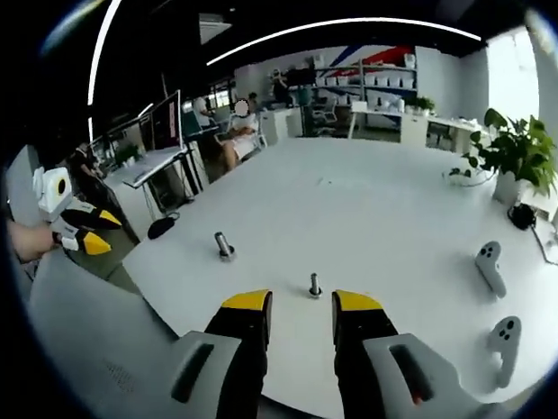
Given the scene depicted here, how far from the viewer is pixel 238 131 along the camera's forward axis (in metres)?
2.346

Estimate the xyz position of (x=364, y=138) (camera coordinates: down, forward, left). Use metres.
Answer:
(-1.511, 3.535, -1.796)

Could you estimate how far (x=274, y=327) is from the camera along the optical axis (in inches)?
10.04

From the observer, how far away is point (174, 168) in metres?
2.203

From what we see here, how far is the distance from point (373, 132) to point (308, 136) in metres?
1.616

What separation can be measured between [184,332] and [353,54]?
6191 millimetres

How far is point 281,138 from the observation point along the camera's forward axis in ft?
11.470

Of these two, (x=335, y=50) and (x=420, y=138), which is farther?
(x=335, y=50)

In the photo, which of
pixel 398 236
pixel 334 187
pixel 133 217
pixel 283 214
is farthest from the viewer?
pixel 133 217

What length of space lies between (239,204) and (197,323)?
381mm

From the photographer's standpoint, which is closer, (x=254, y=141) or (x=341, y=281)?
(x=341, y=281)

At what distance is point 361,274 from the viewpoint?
30.5 cm

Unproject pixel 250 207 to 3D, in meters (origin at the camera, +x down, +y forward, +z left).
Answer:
(-0.005, 0.564, 0.084)

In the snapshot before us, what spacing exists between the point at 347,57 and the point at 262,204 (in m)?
5.776

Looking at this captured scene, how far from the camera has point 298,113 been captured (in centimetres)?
366.8

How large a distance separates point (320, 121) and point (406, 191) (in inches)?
168.17

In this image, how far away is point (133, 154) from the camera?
7.153ft

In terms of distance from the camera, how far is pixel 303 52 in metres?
4.238

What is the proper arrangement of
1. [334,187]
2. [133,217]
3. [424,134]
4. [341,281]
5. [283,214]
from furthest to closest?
[424,134]
[133,217]
[334,187]
[283,214]
[341,281]

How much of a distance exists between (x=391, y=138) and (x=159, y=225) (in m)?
4.307

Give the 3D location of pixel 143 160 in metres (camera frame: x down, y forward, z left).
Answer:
(-0.260, 0.823, 0.746)

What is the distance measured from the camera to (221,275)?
0.363 meters
